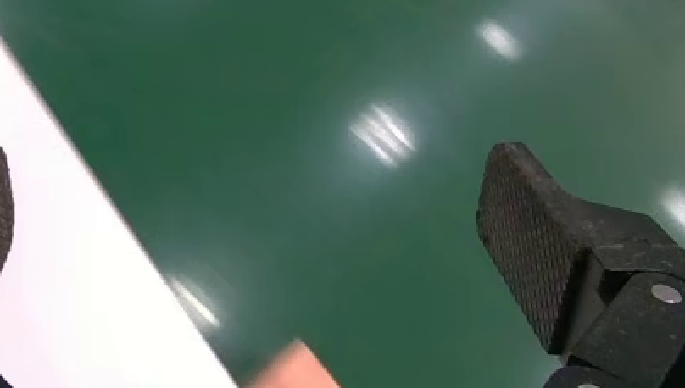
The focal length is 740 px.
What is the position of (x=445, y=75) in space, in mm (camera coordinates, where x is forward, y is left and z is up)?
(823, -107, 129)

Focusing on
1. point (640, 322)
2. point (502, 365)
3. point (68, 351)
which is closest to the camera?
point (640, 322)

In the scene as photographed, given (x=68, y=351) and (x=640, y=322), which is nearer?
(x=640, y=322)

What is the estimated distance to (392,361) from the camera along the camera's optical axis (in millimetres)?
649

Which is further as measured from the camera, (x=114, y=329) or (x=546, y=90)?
(x=546, y=90)

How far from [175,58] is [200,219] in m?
0.160

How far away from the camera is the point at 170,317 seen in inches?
21.94

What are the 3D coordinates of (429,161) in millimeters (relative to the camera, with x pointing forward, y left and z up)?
(765, -83, 33)

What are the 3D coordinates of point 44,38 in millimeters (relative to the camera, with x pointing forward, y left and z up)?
(604, 258, 135)

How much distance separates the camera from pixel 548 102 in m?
0.889

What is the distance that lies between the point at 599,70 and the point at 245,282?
0.566 metres

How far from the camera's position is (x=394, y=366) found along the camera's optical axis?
0.648 meters

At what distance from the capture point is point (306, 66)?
73.5cm

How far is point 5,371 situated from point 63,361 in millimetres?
40

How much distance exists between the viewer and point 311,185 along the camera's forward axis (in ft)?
2.232

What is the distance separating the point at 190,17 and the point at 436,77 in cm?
27.7

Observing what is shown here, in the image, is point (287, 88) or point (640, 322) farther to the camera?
point (287, 88)

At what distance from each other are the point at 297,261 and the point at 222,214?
0.076m

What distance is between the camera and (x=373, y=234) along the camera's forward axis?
0.693 meters

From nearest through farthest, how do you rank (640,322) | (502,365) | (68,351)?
(640,322)
(68,351)
(502,365)

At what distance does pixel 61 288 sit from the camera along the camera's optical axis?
0.523 m

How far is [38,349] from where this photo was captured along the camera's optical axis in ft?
1.633

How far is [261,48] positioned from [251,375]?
31.4 cm
